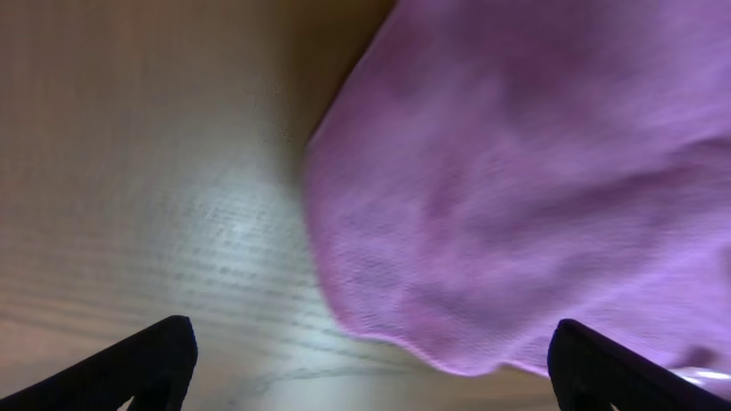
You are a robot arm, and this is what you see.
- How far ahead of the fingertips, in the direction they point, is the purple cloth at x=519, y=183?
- Something like 7.4 centimeters.
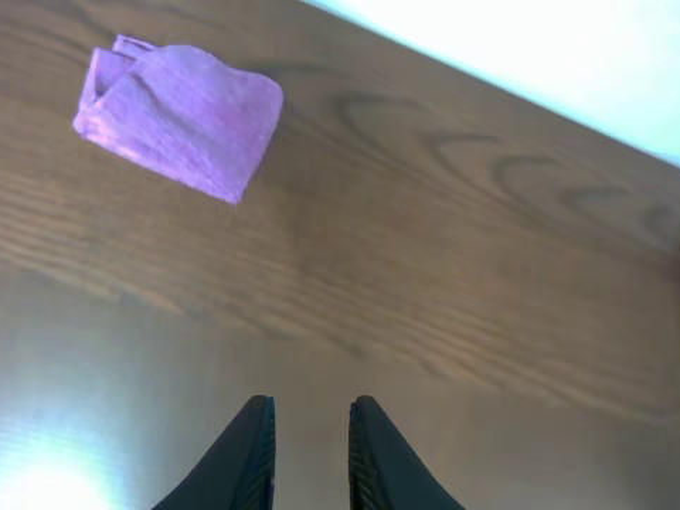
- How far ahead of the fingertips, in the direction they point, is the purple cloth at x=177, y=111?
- Something like 33.6 centimeters.
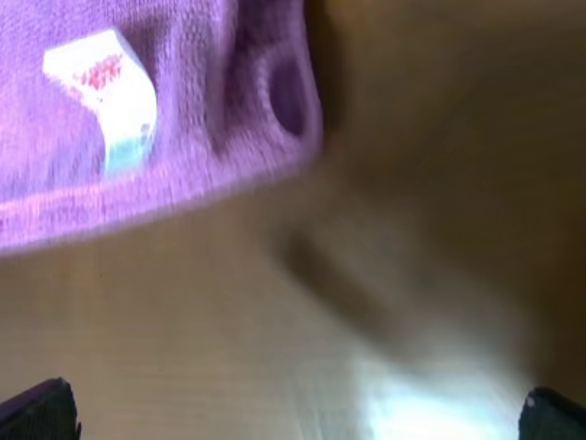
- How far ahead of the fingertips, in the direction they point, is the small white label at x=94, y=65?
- Something like 6.8 centimeters.
